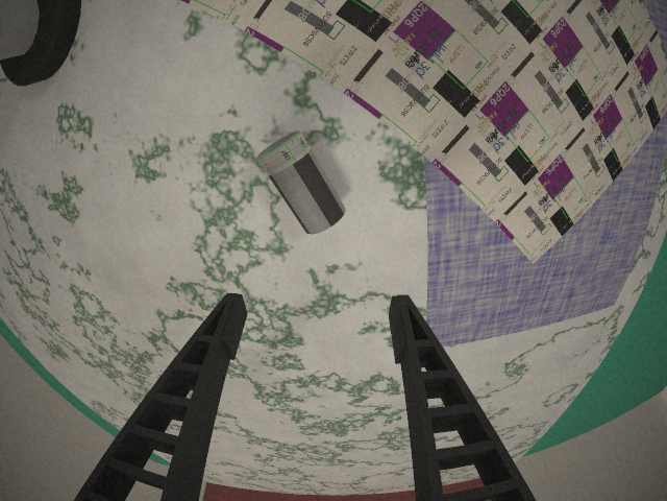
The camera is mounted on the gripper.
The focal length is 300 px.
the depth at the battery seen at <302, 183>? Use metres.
0.143 metres
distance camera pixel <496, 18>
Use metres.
0.107 metres
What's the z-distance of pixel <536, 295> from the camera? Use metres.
0.214 metres
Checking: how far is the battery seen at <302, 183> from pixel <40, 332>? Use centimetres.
51.8 centimetres
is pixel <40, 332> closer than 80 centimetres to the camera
yes
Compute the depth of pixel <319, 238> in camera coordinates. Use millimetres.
190 millimetres
